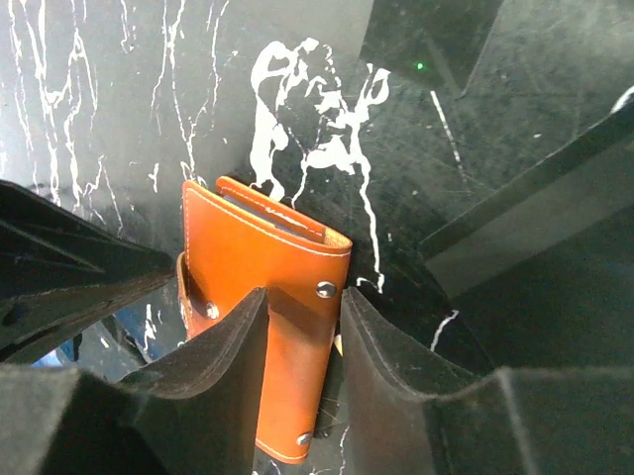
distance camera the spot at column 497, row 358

122 millimeters

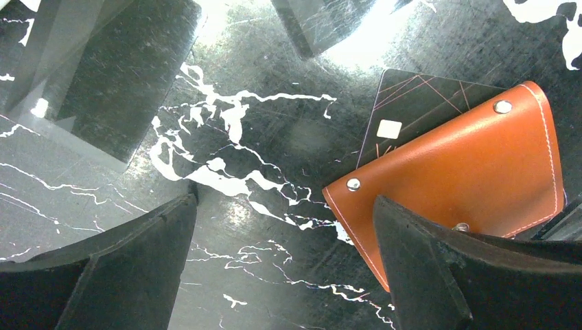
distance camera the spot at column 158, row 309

108 millimeters

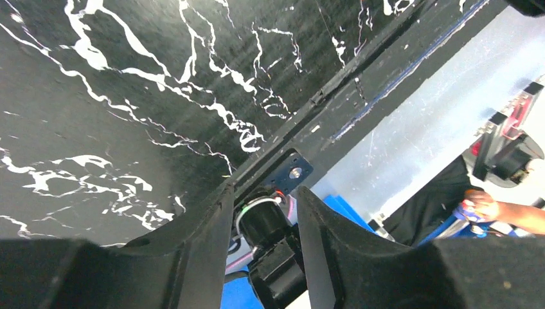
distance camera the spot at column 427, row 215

1040 millimeters

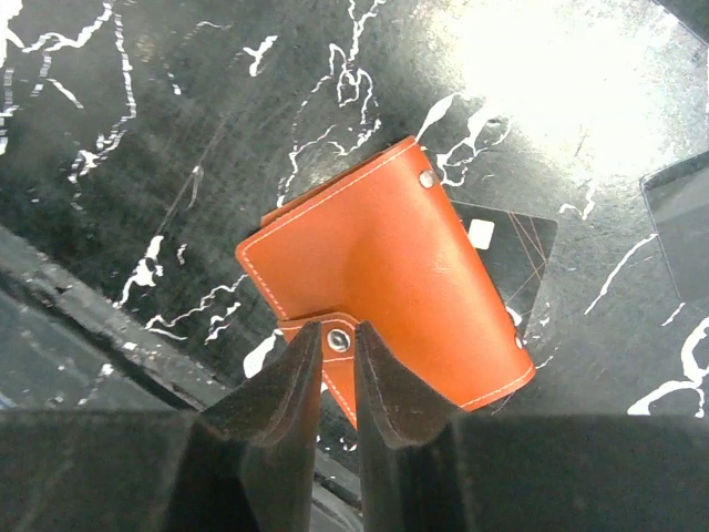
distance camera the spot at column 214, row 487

41 millimeters

